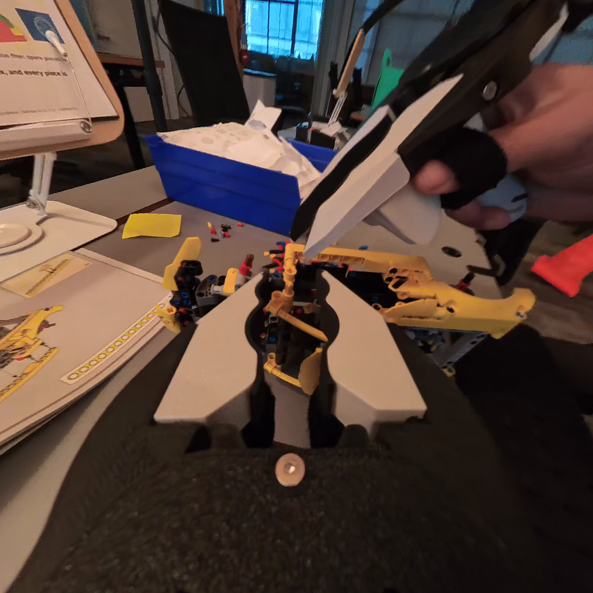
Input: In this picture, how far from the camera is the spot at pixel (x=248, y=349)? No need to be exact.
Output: 8 cm
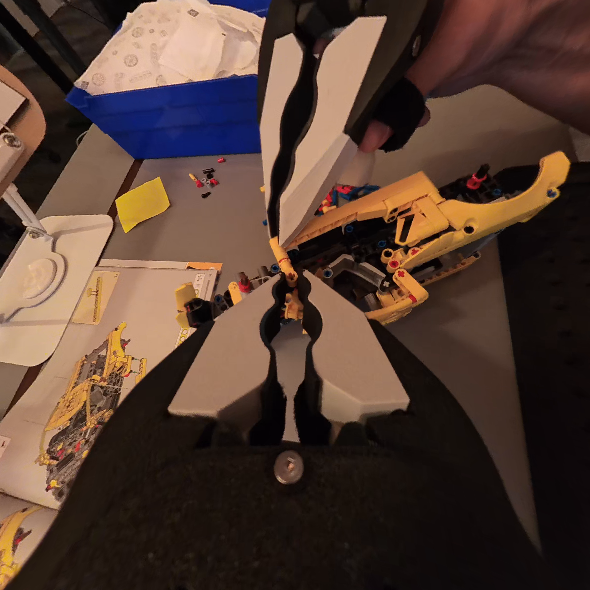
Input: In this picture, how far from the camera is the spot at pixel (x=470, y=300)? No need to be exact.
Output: 23 cm
